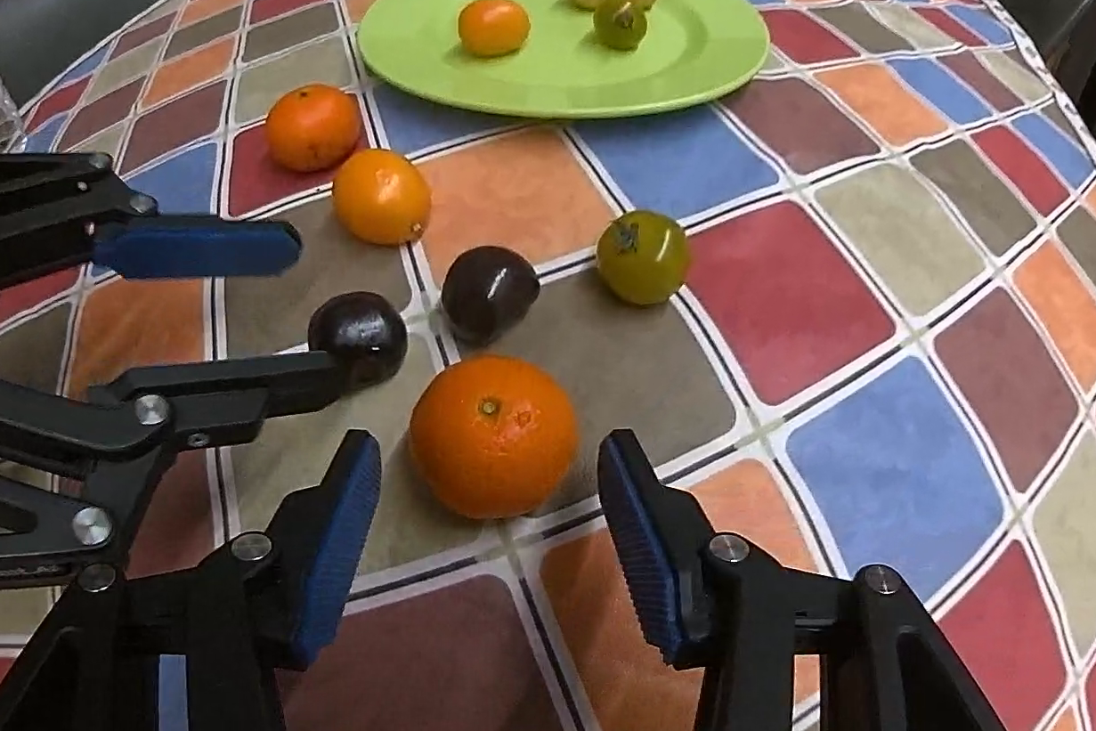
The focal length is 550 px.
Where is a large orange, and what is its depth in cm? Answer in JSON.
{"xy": [492, 426], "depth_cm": 11.4}
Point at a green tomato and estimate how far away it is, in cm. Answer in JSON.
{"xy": [641, 253], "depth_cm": 15.1}
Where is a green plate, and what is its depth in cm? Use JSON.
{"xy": [705, 44], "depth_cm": 24.4}
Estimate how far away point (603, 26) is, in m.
0.247
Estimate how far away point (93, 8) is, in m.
0.624
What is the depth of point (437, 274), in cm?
18.2
